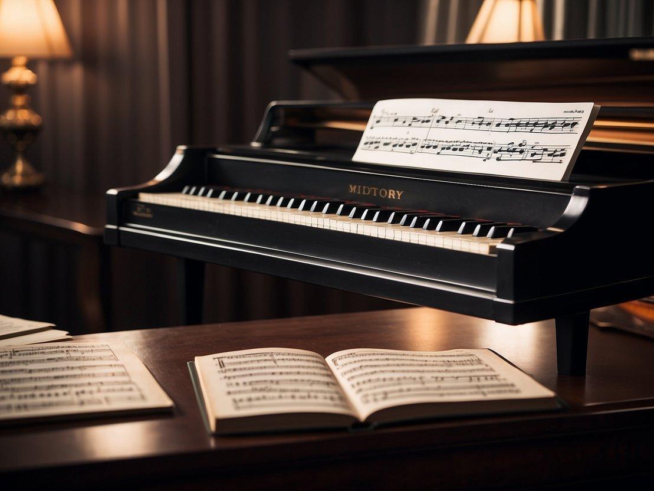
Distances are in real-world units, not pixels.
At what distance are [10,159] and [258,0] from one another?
1.41 metres

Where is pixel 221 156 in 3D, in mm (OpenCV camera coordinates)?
(-309, -260, 2416)

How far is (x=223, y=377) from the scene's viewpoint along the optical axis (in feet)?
4.48

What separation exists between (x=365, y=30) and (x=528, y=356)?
2.79 m

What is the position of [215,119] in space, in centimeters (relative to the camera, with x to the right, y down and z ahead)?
(-54, -61, 402)

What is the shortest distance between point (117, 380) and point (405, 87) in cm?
154

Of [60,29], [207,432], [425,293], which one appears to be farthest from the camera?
[60,29]

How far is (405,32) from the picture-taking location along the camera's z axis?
4206 mm

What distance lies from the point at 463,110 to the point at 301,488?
100 cm

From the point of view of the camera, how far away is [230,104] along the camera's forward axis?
404 cm

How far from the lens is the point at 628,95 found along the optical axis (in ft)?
6.92

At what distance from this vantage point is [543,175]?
1674mm

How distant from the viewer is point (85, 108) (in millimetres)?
3929

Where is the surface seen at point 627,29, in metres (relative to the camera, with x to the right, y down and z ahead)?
(1.14, -0.82, 3.13)

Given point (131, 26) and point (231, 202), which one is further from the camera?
point (131, 26)

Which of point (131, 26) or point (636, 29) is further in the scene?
point (131, 26)

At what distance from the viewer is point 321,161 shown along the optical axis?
83.7 inches

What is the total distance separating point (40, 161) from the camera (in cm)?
401

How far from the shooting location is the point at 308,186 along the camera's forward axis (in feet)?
7.10

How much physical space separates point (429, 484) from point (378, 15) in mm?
3234

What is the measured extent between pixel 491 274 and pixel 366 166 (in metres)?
0.58

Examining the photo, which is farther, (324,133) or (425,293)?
(324,133)

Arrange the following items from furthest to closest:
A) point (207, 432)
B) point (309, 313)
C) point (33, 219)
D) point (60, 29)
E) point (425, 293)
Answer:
point (309, 313), point (60, 29), point (33, 219), point (425, 293), point (207, 432)
